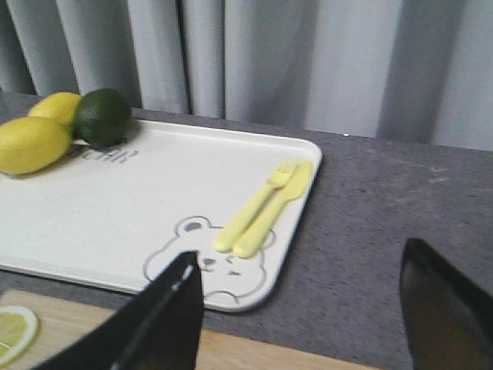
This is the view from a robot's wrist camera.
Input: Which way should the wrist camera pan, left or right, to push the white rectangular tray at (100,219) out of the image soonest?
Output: right
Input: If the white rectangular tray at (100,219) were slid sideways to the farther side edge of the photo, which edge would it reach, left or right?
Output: right
